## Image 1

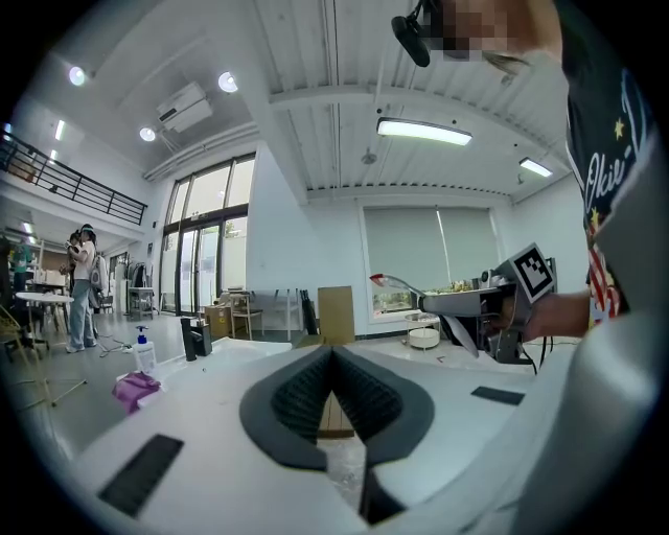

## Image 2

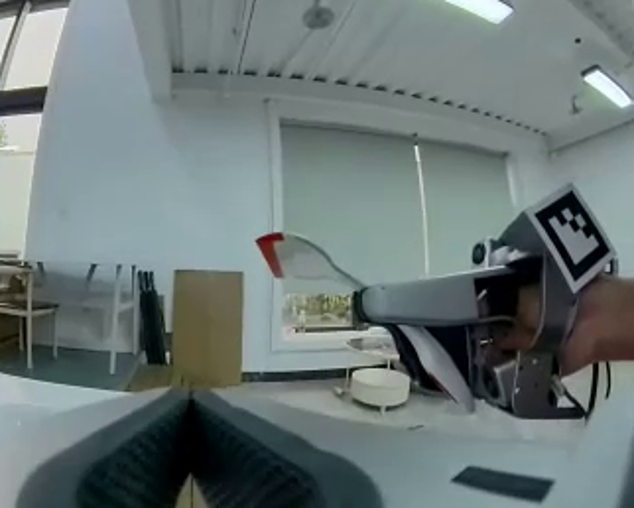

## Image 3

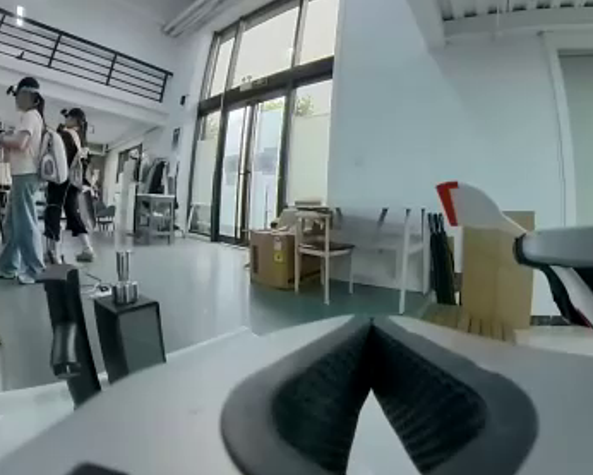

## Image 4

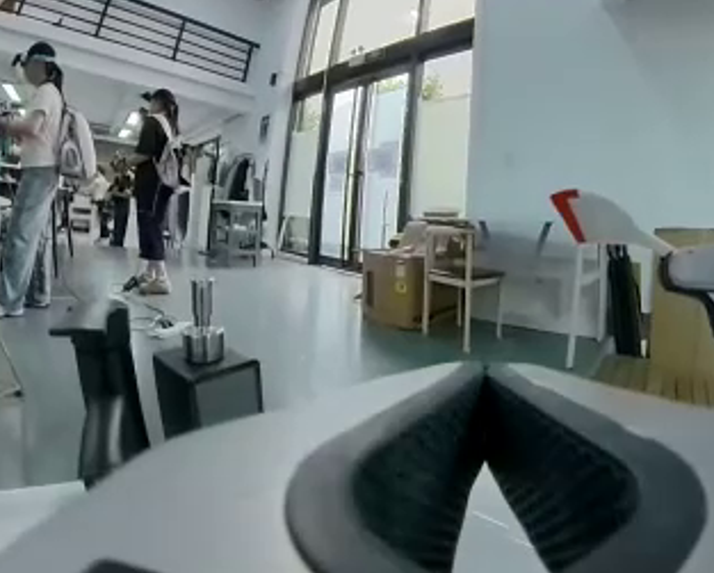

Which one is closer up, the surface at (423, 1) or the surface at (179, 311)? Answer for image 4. the surface at (179, 311)
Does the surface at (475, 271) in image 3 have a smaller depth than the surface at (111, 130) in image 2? yes
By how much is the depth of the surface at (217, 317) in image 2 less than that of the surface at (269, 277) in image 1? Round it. 47 centimeters
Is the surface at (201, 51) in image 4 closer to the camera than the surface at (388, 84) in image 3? no
